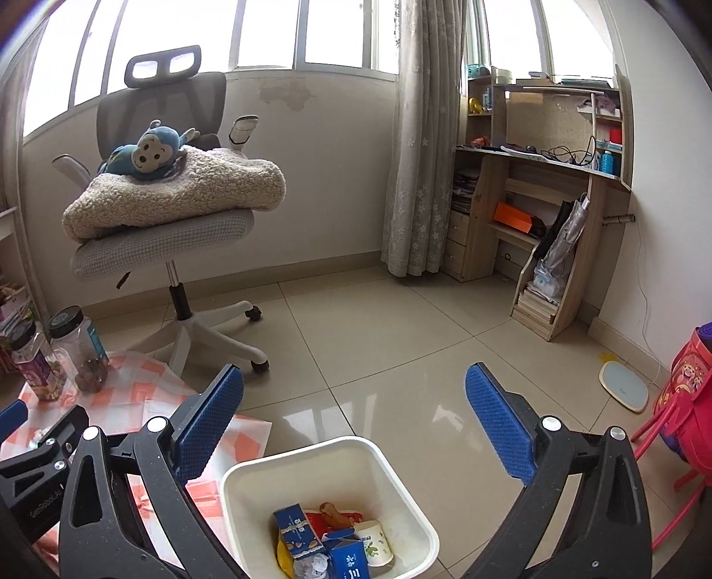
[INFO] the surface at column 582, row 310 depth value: 102.8 cm
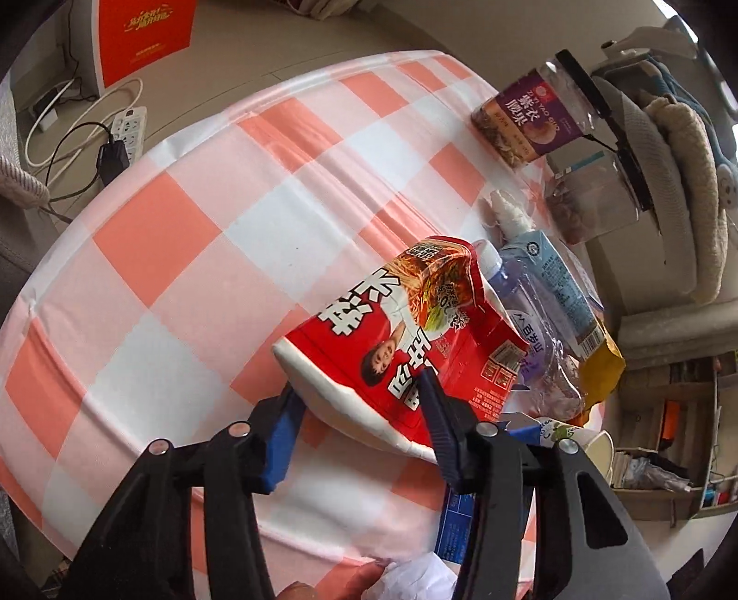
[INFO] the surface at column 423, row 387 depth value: 10.7 cm
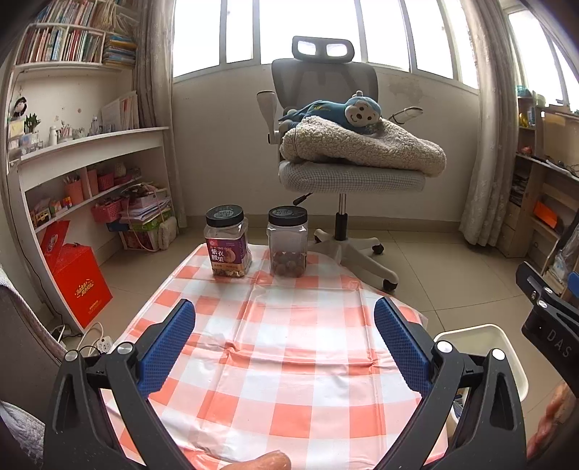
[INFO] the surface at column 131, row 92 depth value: 95.1 cm
